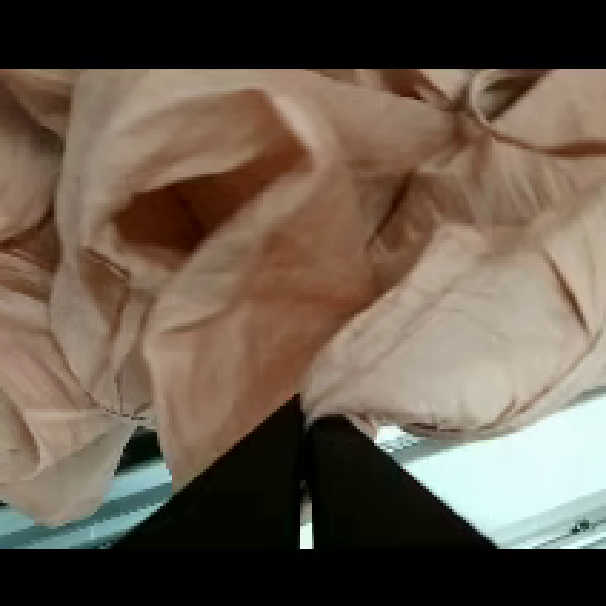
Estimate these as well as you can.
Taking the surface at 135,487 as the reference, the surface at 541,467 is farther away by 70 millimetres.
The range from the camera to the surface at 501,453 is 401 millimetres.
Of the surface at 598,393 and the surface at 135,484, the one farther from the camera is the surface at 598,393.
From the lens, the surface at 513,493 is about 410 millimetres away.
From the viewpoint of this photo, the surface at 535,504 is 418 millimetres away.
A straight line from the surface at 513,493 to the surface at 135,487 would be 221 millimetres long.
